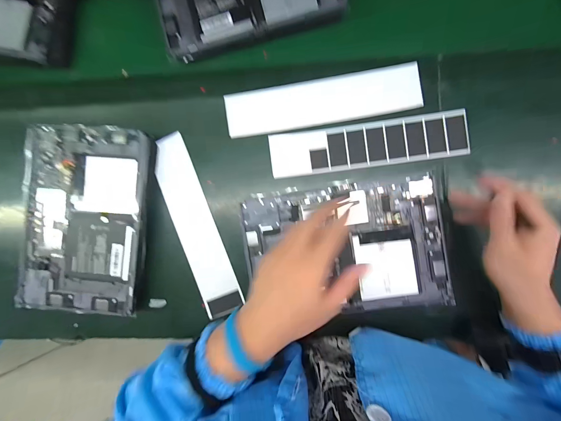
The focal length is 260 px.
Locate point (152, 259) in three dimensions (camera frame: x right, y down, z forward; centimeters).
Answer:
(-18.1, 6.9, 38.1)

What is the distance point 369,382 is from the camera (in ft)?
0.822

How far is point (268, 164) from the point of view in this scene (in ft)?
1.239

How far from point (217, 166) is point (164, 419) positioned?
292 millimetres

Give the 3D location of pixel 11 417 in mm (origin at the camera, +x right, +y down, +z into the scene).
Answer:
(-1205, 926, 1233)

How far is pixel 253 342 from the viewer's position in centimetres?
25.0

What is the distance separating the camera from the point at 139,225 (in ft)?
1.228

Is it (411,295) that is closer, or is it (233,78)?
(411,295)

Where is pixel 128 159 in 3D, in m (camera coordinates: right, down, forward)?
(-0.212, -0.072, 0.379)

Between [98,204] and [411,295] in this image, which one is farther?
[98,204]

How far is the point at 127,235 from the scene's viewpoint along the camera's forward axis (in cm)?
37.5

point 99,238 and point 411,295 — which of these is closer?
point 411,295

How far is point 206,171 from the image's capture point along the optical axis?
0.383 meters

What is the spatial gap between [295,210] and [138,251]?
0.227 m

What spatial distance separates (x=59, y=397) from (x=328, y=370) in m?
1.594

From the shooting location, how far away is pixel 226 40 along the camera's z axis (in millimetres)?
371

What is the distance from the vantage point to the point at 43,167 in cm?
39.0

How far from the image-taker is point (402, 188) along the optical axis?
338 mm

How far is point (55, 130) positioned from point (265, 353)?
416 mm

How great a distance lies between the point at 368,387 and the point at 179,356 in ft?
0.651

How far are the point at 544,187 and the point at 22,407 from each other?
77.67 inches
